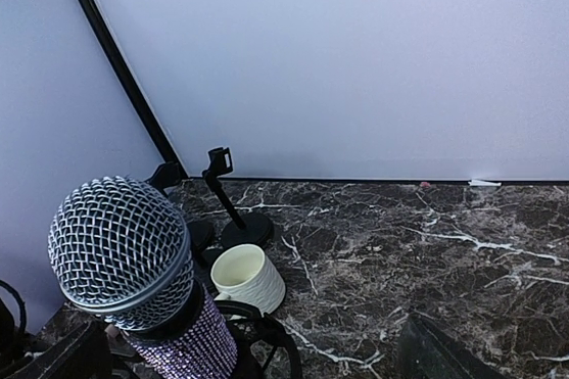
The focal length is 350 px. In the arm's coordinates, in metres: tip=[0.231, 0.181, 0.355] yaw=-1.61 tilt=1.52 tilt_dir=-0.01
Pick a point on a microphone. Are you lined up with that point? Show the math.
Microphone: pixel (126, 247)
Going straight down, the gripper lands: below the picture
Offset right in the picture ≈ -0.036 m
Offset up in the picture ≈ 0.026 m
Picture right, in the arm's axes = (cos(yaw), sin(yaw)) = (cos(-1.61), sin(-1.61)) = (-0.039, -0.999)
Picture up, in the arm's axes = (-sin(yaw), cos(yaw)) = (0.999, -0.039)
Move = offset right · picture right + offset up · picture up = -0.036 · (-0.039, -0.999) + 0.026 · (0.999, -0.039) = (0.027, 0.035) m
Target = tip + move = (0.231, 0.181) + (0.027, 0.035) = (0.258, 0.216) m
Distance to move = √(0.027² + 0.035²) = 0.044 m
Lined up (within 0.02 m)? 0.044 ≥ 0.02, so no
